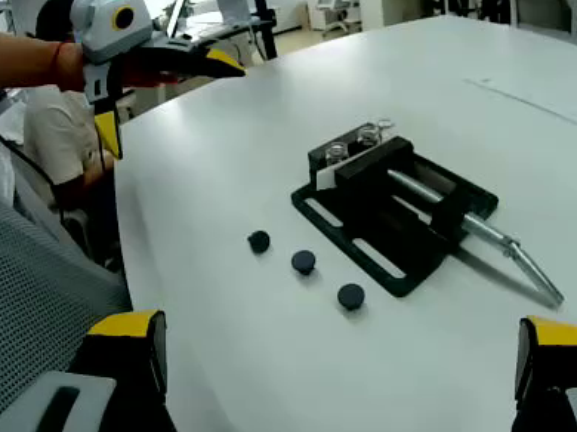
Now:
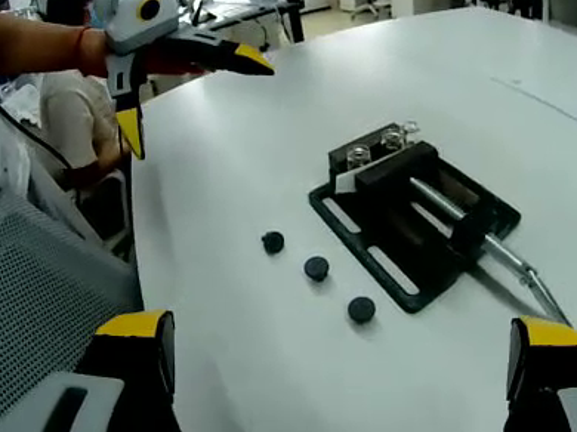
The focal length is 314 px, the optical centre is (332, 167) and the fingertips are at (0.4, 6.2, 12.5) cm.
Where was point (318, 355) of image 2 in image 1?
[311, 345]
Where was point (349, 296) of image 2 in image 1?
[337, 285]
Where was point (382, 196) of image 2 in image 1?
[361, 190]
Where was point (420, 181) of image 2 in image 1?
[398, 172]
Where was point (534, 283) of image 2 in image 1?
[518, 255]
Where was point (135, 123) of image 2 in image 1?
[113, 126]
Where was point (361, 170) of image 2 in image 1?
[340, 166]
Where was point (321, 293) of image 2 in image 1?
[309, 285]
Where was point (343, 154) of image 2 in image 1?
[322, 152]
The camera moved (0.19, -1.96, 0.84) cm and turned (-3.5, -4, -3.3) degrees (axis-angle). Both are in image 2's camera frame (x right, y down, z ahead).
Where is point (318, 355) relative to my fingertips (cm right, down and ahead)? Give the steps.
Match in image 1: (311, 345)
Lens distortion: too large to triangulate
Depth ≈ 18.1 cm
Right of the camera ≈ -0.9 cm
Down from the camera ≈ 12.5 cm
From the fingertips = (right, down, depth) − fingertips = (-0.9, 12.5, 18.1) − (0.4, 6.2, 12.5) = (-1.3, 6.3, 5.6) cm
Between the fingers? no
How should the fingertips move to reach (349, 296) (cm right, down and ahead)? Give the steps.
Match in image 1: (337, 285)
Lens distortion: too large to triangulate
Depth ≈ 21.4 cm
Right of the camera ≈ 1.2 cm
Down from the camera ≈ 9.4 cm
From the fingertips = (right, down, depth) − fingertips = (1.2, 9.4, 21.4) − (0.4, 6.2, 12.5) = (0.8, 3.2, 8.9) cm
Between the fingers? no
